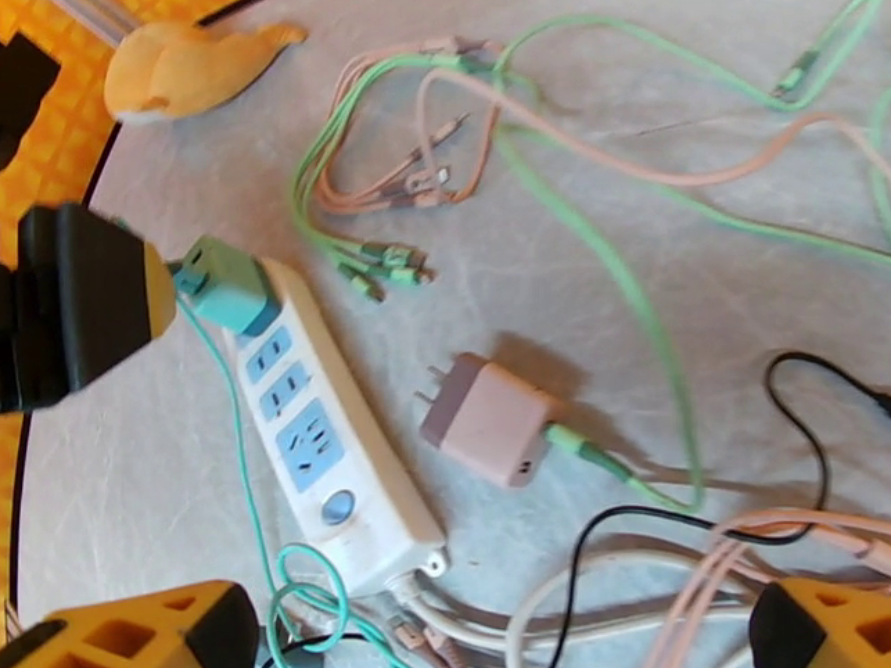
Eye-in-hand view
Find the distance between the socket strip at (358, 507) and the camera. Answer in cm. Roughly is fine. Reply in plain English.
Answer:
The socket strip at (358, 507) is at a depth of 23 centimeters.
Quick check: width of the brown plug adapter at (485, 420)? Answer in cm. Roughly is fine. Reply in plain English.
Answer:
The true width of the brown plug adapter at (485, 420) is 5 centimeters.
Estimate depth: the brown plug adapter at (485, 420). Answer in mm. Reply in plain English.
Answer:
Measured from the camera, the brown plug adapter at (485, 420) is 224 millimeters away.
